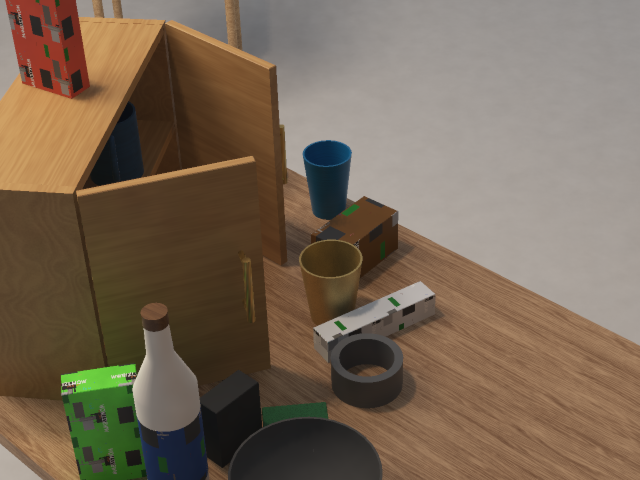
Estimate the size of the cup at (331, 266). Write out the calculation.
True span ≈ 11.2 cm
Edge pixels: (326, 240), (342, 314)
Apparent span = √((342 - 326)² + (314 - 240)²) = 76 px
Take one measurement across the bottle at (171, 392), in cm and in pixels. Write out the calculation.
True span ≈ 7.2 cm
Edge pixels: (134, 397), (197, 389)
Apparent span = √((197 - 134)² + (397 - 389)²) = 64 px
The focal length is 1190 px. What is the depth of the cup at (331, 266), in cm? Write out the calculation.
Depth = focal length · true span / apparent span = 1190 · 11.2 / 76 = 175.4 cm
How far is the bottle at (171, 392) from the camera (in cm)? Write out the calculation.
Depth = focal length · true span / apparent span = 1190 · 7.2 / 64 = 133.9 cm
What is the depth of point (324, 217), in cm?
195.9
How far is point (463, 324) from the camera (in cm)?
174.2
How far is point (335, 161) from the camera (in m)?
1.96
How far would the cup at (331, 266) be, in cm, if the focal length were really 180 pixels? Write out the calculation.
Depth = focal length · true span / apparent span = 180 · 11.2 / 76 = 26.5 cm
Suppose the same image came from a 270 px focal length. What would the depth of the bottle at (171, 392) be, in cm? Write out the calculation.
Depth = focal length · true span / apparent span = 270 · 7.2 / 64 = 30.4 cm
